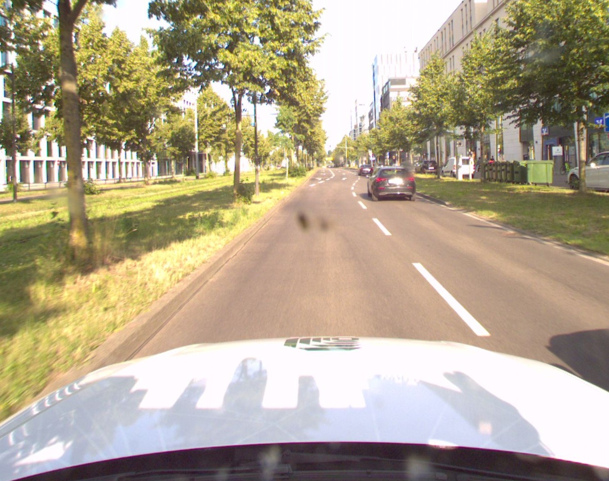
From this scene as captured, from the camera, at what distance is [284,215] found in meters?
13.9

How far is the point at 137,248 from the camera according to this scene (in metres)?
7.89

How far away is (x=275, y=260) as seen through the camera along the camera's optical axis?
7610mm

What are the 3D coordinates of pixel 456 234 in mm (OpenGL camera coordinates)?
(3350, 158, -10069)

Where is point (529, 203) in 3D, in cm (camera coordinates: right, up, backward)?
(732, 119, -1467)

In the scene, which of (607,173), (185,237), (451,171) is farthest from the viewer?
(451,171)

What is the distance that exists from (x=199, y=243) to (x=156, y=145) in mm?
62340

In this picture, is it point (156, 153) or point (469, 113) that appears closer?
point (469, 113)

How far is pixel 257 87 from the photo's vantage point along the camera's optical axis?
14.1 m

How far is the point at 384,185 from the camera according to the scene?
58.0 ft

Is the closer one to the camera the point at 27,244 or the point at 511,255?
the point at 511,255

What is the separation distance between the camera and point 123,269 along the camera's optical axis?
19.6ft

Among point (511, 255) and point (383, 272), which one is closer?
point (383, 272)

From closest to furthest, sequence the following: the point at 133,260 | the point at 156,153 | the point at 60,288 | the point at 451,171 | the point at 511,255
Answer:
the point at 60,288 → the point at 133,260 → the point at 511,255 → the point at 451,171 → the point at 156,153

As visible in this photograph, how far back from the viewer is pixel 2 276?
6227 millimetres

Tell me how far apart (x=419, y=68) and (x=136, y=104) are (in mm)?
20829

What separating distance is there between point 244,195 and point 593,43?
11820 millimetres

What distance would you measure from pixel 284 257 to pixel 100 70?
70.3 ft

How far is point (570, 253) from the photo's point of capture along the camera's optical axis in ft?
25.9

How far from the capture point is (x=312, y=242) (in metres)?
9.17

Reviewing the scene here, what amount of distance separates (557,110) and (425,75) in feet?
63.9

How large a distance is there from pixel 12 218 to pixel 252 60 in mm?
8994

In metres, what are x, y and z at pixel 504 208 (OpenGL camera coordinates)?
(5.98, 0.96, -13.56)
